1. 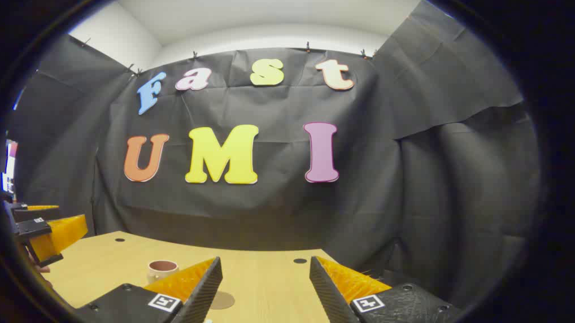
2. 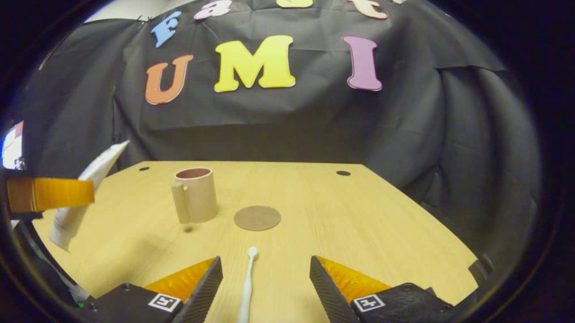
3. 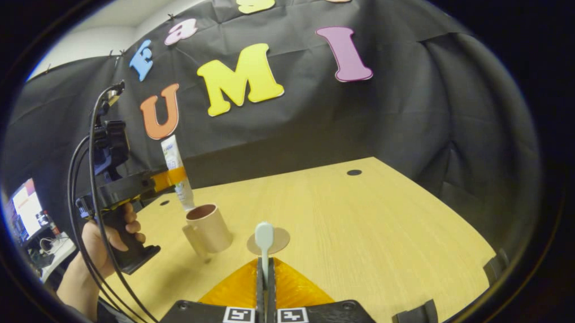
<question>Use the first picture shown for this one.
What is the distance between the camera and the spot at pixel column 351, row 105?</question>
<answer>0.850 metres</answer>
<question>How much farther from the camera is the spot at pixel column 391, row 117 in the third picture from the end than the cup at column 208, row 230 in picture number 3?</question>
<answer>0.517 metres</answer>
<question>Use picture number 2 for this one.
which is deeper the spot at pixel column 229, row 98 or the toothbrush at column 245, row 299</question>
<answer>the spot at pixel column 229, row 98</answer>
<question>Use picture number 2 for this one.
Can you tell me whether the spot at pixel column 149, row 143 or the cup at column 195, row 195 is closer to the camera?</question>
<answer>the cup at column 195, row 195</answer>
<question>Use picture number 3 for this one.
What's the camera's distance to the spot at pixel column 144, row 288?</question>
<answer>0.182 metres</answer>
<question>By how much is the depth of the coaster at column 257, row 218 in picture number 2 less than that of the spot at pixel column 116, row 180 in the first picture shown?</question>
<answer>0.418 metres</answer>
